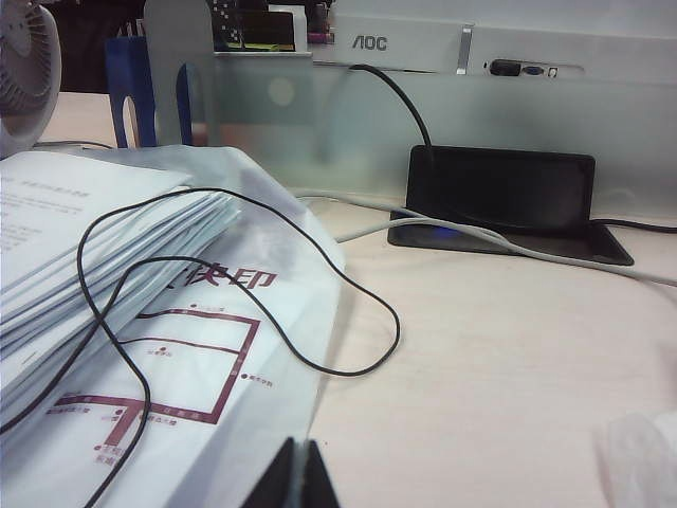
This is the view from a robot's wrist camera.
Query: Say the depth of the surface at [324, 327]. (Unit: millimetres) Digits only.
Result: 372
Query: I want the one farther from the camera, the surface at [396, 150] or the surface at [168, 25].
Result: surface at [396, 150]
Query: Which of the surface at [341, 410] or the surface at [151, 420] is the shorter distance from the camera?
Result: surface at [151, 420]
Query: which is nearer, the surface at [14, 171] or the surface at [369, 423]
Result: surface at [369, 423]
